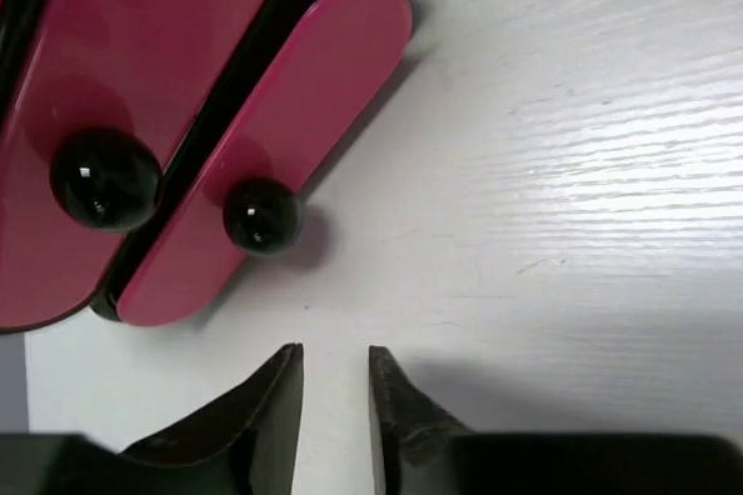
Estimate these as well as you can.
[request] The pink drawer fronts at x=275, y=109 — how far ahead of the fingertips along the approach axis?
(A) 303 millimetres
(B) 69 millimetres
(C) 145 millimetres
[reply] (B) 69 millimetres
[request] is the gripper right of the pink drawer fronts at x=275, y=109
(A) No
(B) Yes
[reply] (B) Yes
